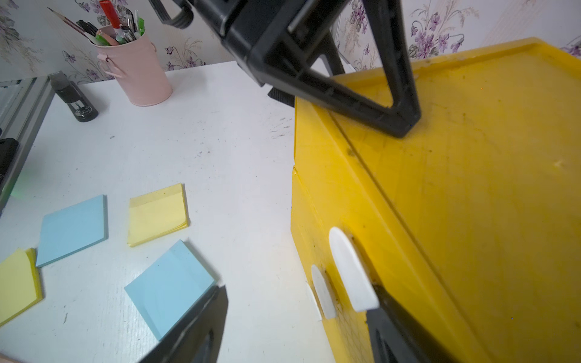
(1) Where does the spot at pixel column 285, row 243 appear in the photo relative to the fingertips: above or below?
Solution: above
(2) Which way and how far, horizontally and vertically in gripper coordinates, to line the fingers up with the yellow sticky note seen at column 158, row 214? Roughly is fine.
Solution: 0.21 m to the left, 0.09 m down
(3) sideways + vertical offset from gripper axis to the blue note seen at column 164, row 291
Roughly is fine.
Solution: 0.16 m to the left, 0.14 m down
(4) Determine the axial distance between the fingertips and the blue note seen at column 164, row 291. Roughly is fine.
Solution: 0.10 m
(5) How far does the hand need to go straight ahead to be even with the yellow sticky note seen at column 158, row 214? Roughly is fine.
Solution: 0.19 m
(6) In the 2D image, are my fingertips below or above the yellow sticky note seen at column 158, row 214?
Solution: below
